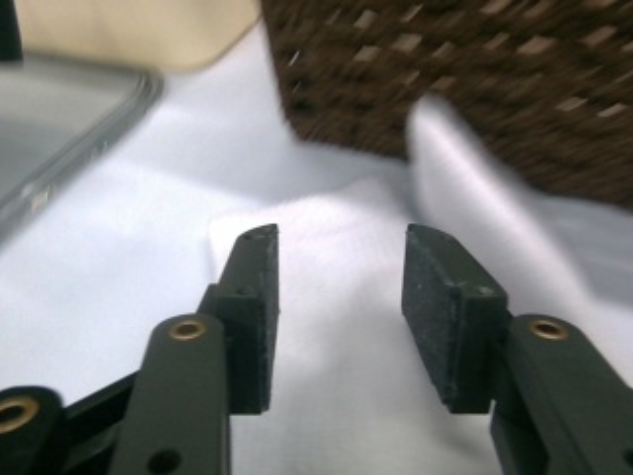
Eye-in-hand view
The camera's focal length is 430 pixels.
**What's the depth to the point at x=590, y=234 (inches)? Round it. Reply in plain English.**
Around 6 inches.

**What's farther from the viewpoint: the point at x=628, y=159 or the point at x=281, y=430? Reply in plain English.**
The point at x=628, y=159 is further.

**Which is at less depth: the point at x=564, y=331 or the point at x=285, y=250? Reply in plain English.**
The point at x=564, y=331 is closer.

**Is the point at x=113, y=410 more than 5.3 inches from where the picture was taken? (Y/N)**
N

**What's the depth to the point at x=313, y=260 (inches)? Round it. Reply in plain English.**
6 inches.

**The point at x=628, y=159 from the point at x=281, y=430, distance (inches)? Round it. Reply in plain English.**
Looks like 5 inches.

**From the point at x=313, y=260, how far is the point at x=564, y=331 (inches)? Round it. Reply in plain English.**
My estimate is 4 inches.

